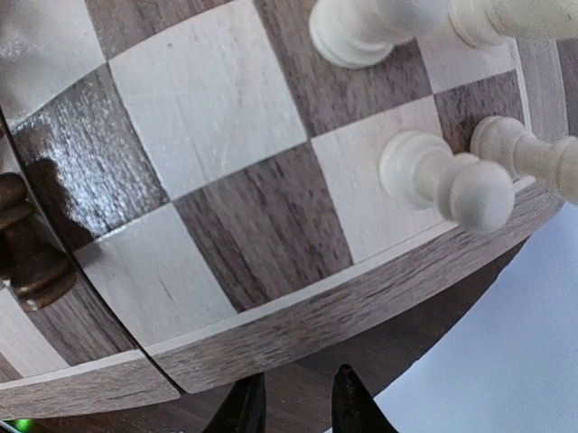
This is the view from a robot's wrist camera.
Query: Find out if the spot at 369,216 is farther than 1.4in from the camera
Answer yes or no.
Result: yes
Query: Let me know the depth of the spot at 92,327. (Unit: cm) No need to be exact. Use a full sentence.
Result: Along the camera's viewing axis, the spot at 92,327 is 6cm out.
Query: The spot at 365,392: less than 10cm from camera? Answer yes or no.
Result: yes
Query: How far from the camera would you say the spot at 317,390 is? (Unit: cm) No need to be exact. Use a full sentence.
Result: The z-distance from the camera to the spot at 317,390 is 12cm.
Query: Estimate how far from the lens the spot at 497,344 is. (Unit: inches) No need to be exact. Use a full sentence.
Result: The camera is separated from the spot at 497,344 by 5in.
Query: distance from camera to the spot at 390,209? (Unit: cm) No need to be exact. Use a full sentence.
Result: From the lens, the spot at 390,209 is about 7cm away.
